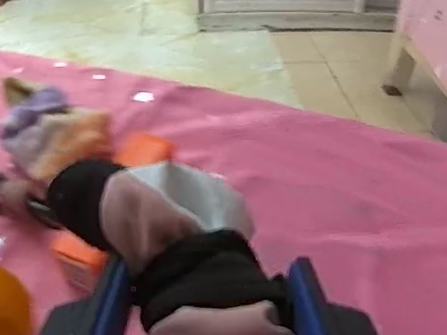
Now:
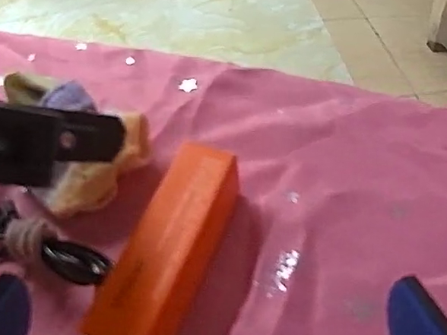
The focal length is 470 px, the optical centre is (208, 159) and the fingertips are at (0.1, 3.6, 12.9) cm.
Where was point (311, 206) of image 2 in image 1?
[229, 184]
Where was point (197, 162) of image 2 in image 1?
[141, 146]
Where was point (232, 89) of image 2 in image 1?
[178, 101]
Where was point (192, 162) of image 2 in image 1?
[138, 146]
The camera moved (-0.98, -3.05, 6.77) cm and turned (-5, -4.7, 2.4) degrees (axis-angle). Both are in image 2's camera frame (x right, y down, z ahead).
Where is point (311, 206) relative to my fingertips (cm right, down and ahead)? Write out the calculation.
Same point in image 1: (229, 184)
Lens distortion: small
Corrected for the turn = (229, 184) rotated by (5, 4.7, -2.4) degrees = (268, 141)
Shift in y = 141 - 206 = -65 px
Pixels from centre = 141 - 159 = -18 px
Depth = (focal length * move down - pixels from centre * move ahead) / shift = (470 * (-3.05) - (-18) * 6.77) / (-65) = (-1433.5 - (-121.86)) / (-65) = -1311.64 / (-65) = 20.2 cm
Right of the camera = (x - centre x) * depth / focal length = (311 - 208) * 20.2 / 470 = 4.4 cm
Down from the camera = (y - centre y) * depth / focal length = (206 - 159) * 20.2 / 470 = 2.0 cm
From the fingertips = (right, down, depth) - fingertips = (4.4, 2.0, 20.2) - (0.1, 3.6, 12.9) = (4.3, -1.6, 7.3) cm
Is that point where the fingertips would close? no
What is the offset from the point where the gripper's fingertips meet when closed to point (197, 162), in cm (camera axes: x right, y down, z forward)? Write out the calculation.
Same point in image 1: (141, 146)
Lens distortion: small
Corrected for the turn = (141, 146) rotated by (5, 4.7, -2.4) degrees = (178, 107)
Shift in y = 107 - 162 = -55 px
Pixels from centre = 107 - 159 = -52 px
Depth = (focal length * move down - pixels from centre * move ahead) / shift = (470 * (-3.05) - (-52) * 6.77) / (-55) = (-1433.5 - (-352.04)) / (-55) = -1081.46 / (-55) = 19.7 cm
Right of the camera = (x - centre x) * depth / focal length = (197 - 208) * 19.7 / 470 = -0.5 cm
Down from the camera = (y - centre y) * depth / focal length = (162 - 159) * 19.7 / 470 = 0.1 cm
From the fingertips = (right, down, depth) - fingertips = (-0.5, 0.1, 19.7) - (0.1, 3.6, 12.9) = (-0.6, -3.5, 6.8) cm
Is that point where the fingertips would close? no
